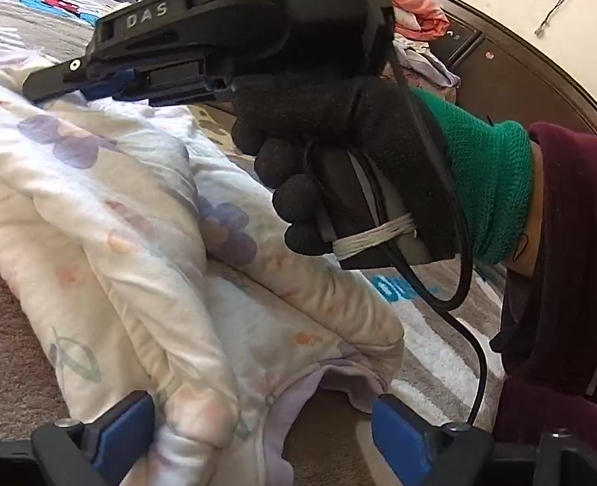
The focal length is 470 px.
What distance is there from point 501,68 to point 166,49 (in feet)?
4.402

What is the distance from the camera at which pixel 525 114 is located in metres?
1.204

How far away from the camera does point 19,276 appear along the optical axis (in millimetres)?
148

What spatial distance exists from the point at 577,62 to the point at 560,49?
6.8cm

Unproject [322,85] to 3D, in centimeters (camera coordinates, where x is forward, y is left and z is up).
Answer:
(19.3, -1.1, 6.8)

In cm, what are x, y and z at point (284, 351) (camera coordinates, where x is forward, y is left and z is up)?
(21.1, 0.6, -5.0)

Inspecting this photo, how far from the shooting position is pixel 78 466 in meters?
0.070

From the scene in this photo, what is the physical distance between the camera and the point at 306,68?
197 millimetres

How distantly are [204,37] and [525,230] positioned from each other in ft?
0.540

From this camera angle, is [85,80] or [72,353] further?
[85,80]

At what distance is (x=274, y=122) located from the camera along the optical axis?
19.8 centimetres

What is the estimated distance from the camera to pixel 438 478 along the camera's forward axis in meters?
0.072

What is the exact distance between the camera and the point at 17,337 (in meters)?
0.143

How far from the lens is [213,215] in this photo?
0.768ft

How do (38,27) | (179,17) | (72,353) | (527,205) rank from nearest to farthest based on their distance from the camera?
(72,353) → (179,17) → (527,205) → (38,27)

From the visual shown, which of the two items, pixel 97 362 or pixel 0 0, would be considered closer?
pixel 97 362

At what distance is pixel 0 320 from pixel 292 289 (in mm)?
146

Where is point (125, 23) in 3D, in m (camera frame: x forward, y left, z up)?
(0.171, 0.070, 0.094)

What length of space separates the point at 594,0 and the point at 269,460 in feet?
5.335

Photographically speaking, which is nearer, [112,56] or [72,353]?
[72,353]

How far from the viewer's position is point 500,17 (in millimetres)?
1312

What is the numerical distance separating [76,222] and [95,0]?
913 mm

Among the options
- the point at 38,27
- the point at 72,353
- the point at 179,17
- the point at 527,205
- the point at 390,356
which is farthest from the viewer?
the point at 38,27
